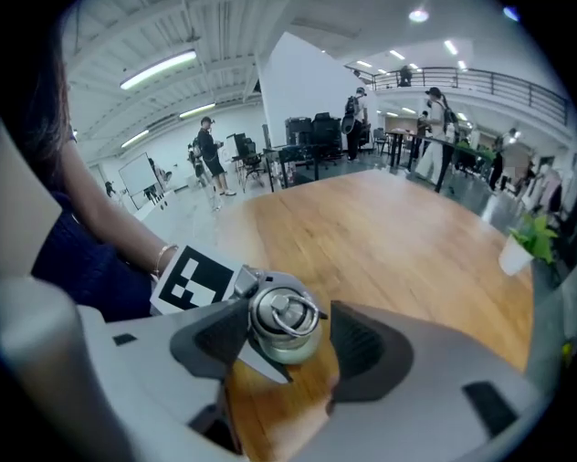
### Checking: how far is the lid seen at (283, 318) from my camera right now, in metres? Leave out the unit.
0.088

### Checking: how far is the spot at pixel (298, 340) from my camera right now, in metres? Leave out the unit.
0.093

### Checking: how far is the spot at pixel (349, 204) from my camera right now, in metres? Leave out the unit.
0.470

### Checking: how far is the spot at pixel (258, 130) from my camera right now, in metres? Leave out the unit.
3.440

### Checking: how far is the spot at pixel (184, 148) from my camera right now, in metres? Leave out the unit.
3.019

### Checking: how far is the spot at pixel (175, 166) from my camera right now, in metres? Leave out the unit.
3.143

